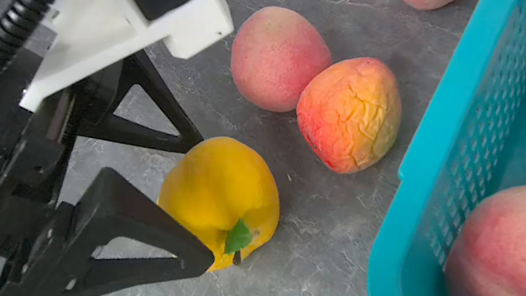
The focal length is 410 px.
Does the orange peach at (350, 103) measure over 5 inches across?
Nope.
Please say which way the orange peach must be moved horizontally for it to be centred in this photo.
Left.
